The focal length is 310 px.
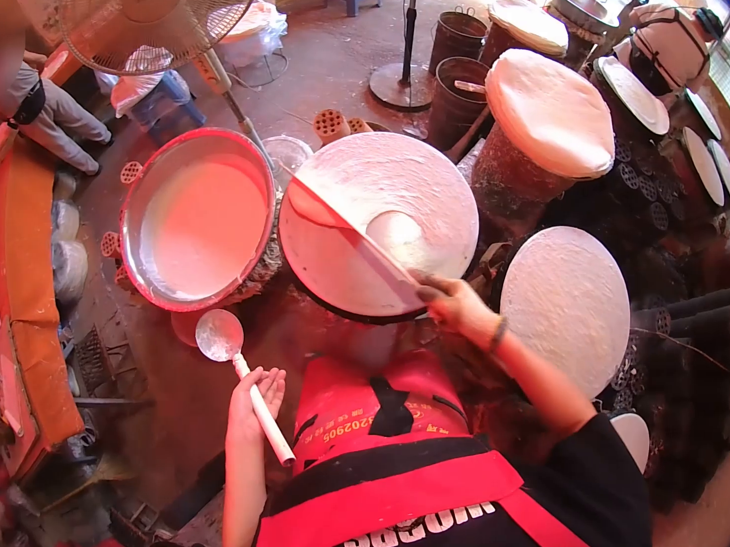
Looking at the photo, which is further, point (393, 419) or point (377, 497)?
point (393, 419)

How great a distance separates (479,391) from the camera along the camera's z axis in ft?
3.583

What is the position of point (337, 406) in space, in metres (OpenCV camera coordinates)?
(-0.044, 0.220, 0.470)

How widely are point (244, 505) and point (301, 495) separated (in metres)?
0.174

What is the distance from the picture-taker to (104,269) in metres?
1.333

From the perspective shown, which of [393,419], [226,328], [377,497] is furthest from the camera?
[226,328]

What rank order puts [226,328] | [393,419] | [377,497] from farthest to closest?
1. [226,328]
2. [393,419]
3. [377,497]

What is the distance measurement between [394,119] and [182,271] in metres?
1.351

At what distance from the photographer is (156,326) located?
1336 millimetres

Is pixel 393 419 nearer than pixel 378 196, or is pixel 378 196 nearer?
pixel 393 419

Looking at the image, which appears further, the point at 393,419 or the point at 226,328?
the point at 226,328

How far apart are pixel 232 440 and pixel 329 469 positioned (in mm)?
198

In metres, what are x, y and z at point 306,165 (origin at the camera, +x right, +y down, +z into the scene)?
(-0.116, -0.220, 0.586)

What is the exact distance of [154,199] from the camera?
798 millimetres

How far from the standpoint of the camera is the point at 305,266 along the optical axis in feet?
1.797

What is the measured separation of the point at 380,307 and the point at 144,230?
79.6cm

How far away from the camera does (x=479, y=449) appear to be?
0.247 m

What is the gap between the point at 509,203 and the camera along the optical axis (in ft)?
2.790

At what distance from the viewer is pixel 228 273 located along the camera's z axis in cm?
79.6

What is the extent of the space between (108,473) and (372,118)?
8.840 ft

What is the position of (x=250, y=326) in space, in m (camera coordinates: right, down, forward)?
(-0.479, 0.223, 1.202)

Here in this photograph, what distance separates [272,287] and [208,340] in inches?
29.70

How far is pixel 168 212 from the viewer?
807mm
